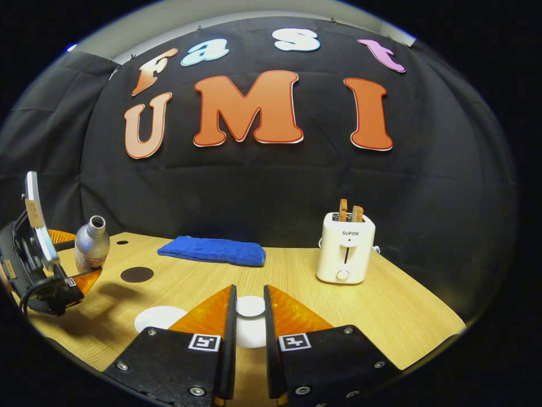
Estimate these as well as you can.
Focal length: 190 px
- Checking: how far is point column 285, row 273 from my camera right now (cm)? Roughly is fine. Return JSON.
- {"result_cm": 45}
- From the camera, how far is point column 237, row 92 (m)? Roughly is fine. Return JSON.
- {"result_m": 0.52}
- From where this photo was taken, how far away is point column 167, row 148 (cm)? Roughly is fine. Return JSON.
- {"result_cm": 60}
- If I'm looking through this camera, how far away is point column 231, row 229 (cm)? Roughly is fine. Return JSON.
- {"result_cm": 64}
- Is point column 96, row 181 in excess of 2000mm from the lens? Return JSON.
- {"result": false}
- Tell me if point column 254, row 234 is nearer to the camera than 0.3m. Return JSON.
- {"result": false}
